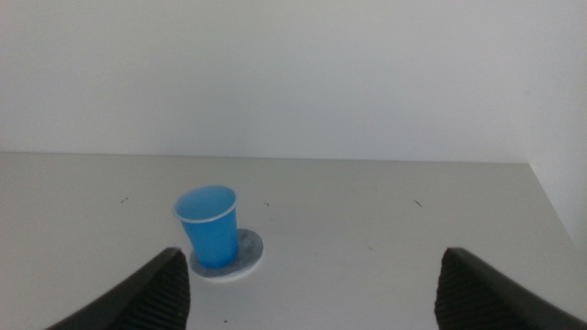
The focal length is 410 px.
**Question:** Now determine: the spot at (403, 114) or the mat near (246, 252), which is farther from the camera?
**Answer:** the spot at (403, 114)

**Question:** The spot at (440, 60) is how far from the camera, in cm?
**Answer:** around 56.3cm

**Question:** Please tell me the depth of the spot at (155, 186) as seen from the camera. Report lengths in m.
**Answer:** around 0.660m

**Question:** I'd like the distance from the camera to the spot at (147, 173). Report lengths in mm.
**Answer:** around 701mm

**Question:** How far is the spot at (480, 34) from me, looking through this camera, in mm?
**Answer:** around 537mm

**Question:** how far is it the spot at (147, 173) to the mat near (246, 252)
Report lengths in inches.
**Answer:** around 11.6in

